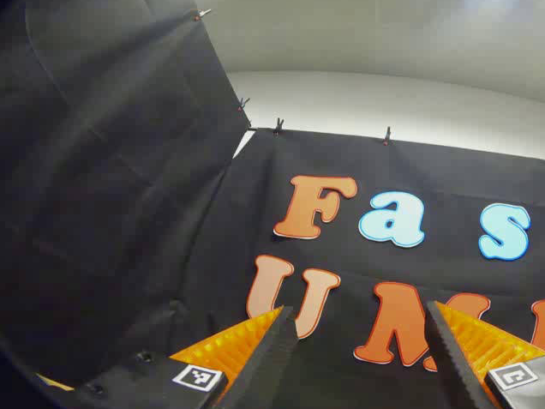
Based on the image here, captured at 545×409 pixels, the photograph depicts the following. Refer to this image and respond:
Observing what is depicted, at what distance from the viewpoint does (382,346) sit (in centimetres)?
60.7

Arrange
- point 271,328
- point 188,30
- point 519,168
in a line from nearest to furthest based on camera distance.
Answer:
1. point 271,328
2. point 519,168
3. point 188,30

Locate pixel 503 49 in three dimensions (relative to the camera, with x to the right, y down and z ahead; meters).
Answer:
(1.638, -1.354, 1.148)

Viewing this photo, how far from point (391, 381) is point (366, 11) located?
2448mm

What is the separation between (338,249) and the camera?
836mm

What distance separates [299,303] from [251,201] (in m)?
0.490

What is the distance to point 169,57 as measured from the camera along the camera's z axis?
825 millimetres

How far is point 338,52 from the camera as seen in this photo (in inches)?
77.12

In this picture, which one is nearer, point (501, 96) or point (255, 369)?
point (255, 369)

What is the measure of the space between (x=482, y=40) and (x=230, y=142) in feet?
6.534

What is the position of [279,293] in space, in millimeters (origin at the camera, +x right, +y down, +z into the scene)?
(8, 321, 827)

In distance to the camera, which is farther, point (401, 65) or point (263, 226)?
point (401, 65)

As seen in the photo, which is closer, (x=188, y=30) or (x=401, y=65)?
(x=188, y=30)

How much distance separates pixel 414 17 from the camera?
134.6 centimetres

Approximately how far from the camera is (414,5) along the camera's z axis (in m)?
1.251

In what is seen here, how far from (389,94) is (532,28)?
4.579 feet

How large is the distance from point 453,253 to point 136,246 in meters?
0.954

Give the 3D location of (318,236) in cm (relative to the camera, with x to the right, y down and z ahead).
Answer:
(15.0, 12.1, 89.3)

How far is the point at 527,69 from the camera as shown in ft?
3.783

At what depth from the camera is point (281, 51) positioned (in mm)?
2167

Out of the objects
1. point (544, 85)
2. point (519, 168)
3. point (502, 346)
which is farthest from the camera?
point (544, 85)

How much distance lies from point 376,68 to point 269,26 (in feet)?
3.528

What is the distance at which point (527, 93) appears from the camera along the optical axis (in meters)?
1.332
